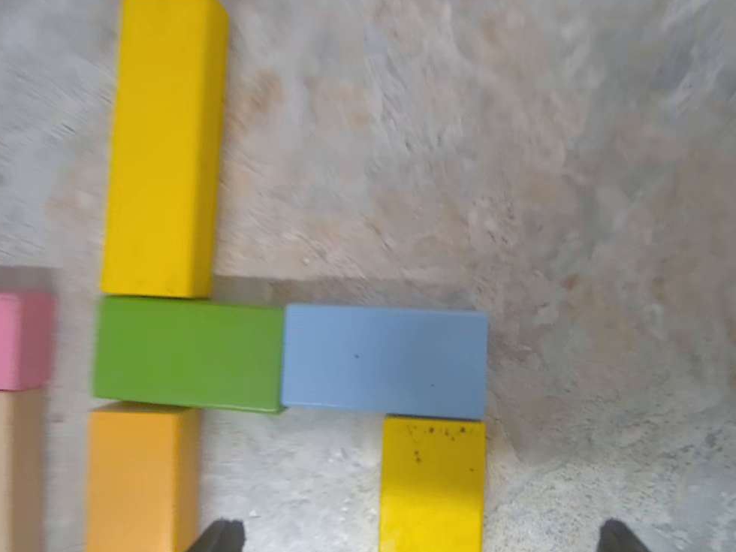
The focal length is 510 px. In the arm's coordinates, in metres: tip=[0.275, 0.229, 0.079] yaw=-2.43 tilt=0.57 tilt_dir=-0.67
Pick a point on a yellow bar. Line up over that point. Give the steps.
Yellow bar: at (173, 22)
Going straight down, the gripper lands at: (437, 460)
Gap right in the picture ≈ -0.085 m
Gap up in the picture ≈ 0.125 m
Picture right, in the arm's axes = (cos(yaw), sin(yaw)) = (cos(-2.43), sin(-2.43)) = (-0.757, -0.653)
Picture up, in the arm's axes = (-sin(yaw), cos(yaw)) = (0.653, -0.757)
Move = gap right · picture right + gap up · picture up = -0.085 · (-0.757, -0.653) + 0.125 · (0.653, -0.757) = (0.146, -0.039) m
Goal = tip + move = (0.275, 0.229) + (0.146, -0.039) = (0.421, 0.190) m
Distance to move = √(0.146² + (-0.039)²) = 0.151 m
Already lined up (within 0.02 m)? 0.151 ≥ 0.02, so no
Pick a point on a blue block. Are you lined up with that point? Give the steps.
Blue block: at (368, 360)
Going straight down, the gripper lands at: (437, 460)
Gap right in the picture ≈ -0.020 m
Gap up in the picture ≈ 0.027 m
Picture right, in the arm's axes = (cos(yaw), sin(yaw)) = (cos(-2.43), sin(-2.43)) = (-0.757, -0.653)
Picture up, in the arm's axes = (-sin(yaw), cos(yaw)) = (0.653, -0.757)
Move = gap right · picture right + gap up · picture up = -0.020 · (-0.757, -0.653) + 0.027 · (0.653, -0.757) = (0.033, -0.007) m
Goal = tip + move = (0.275, 0.229) + (0.033, -0.007) = (0.308, 0.222) m
Distance to move = √(0.033² + (-0.007)²) = 0.034 m
Lined up (within 0.02 m)? 0.034 ≥ 0.02, so no
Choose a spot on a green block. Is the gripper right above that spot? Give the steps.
Green block: at (188, 353)
Going straight down, the gripper lands at: (437, 460)
Gap right in the picture ≈ -0.077 m
Gap up in the picture ≈ 0.027 m
Picture right, in the arm's axes = (cos(yaw), sin(yaw)) = (cos(-2.43), sin(-2.43)) = (-0.757, -0.653)
Picture up, in the arm's axes = (-sin(yaw), cos(yaw)) = (0.653, -0.757)
Move = gap right · picture right + gap up · picture up = -0.077 · (-0.757, -0.653) + 0.027 · (0.653, -0.757) = (0.076, 0.030) m
Goal = tip + move = (0.275, 0.229) + (0.076, 0.030) = (0.351, 0.259) m
Distance to move = √(0.076² + 0.030²) = 0.082 m
Lined up (within 0.02 m)? 0.082 ≥ 0.02, so no
